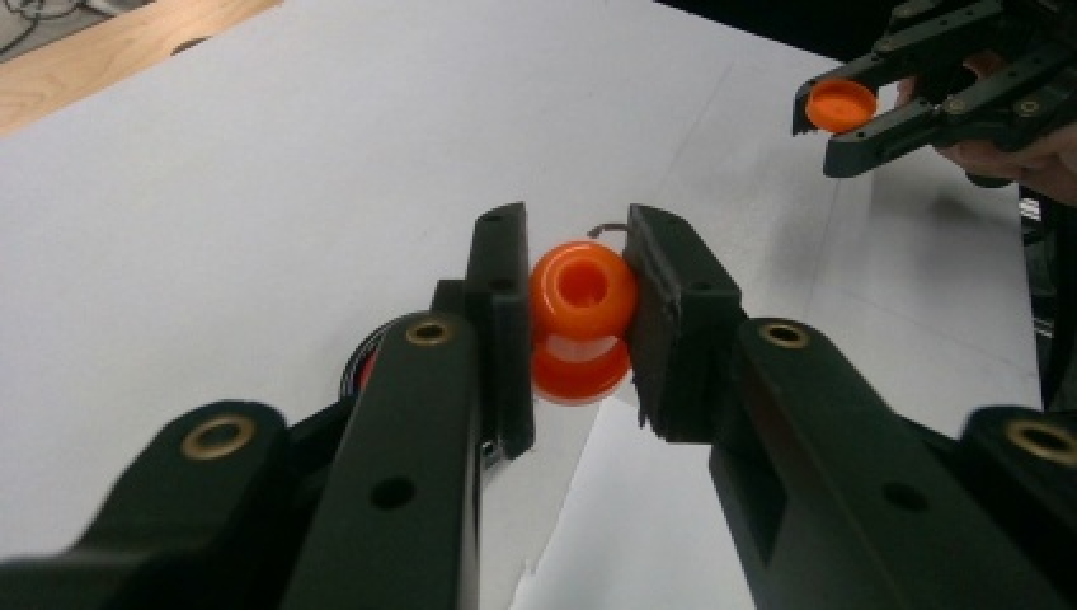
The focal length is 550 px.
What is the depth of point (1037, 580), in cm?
4.3
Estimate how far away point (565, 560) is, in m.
0.183
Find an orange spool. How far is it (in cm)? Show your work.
Position in the image: (580, 275)
Edge pixels: (584, 242), (584, 402)
Size in the image = 402 - 242 = 160 px
True size ~ 3.0 cm
Distance = focal length * true size / size in the image = 550 * 3.0 / 160 = 10.3 cm
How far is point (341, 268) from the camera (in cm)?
24.7
